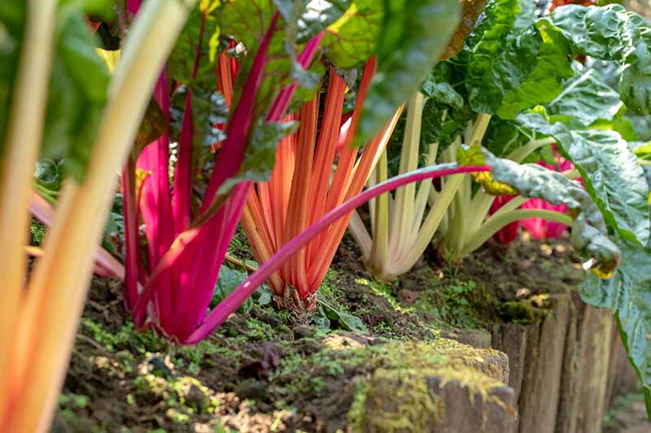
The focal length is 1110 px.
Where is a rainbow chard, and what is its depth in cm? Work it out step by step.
Position in the image: (311, 191)
Edges: (274, 300), (372, 59)
Size in the image = √((372 - 274)² + (300 - 59)²) = 260 px
Actual size ≈ 31.2 cm
Depth = focal length × actual size / size in the image = 1110 × 31.2 / 260 = 133.2 cm
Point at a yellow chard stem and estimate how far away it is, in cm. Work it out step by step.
Position in the image: (405, 166)
Edges: (395, 253), (418, 92)
Size in the image = √((418 - 395)² + (253 - 92)²) = 163 px
Actual size ≈ 23.8 cm
Depth = focal length × actual size / size in the image = 1110 × 23.8 / 163 = 162.1 cm
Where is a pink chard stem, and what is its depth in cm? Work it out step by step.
Position in the image: (310, 235)
Edges: (183, 342), (488, 166)
Size in the image = √((488 - 183)² + (342 - 166)²) = 352 px
Actual size ≈ 34.8 cm
Depth = focal length × actual size / size in the image = 1110 × 34.8 / 352 = 109.7 cm
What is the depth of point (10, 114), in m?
0.848
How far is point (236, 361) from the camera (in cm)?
109.2
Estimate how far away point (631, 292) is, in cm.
157.4
